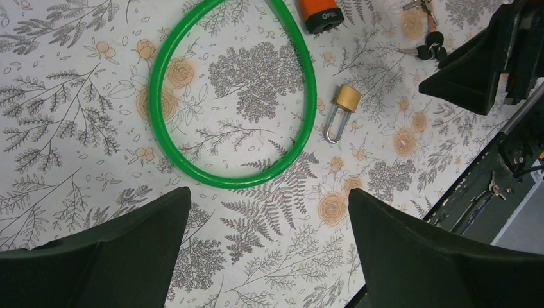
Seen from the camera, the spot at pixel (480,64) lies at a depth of 10.5 in.
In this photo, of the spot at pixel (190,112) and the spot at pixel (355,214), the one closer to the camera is the spot at pixel (355,214).
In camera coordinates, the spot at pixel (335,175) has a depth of 13.9 in.
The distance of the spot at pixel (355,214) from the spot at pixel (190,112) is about 8.5 in.
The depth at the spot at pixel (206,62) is 11.7 in.
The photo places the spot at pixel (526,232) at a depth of 18.8 in.
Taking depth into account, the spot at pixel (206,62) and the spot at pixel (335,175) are 8.0 in apart.
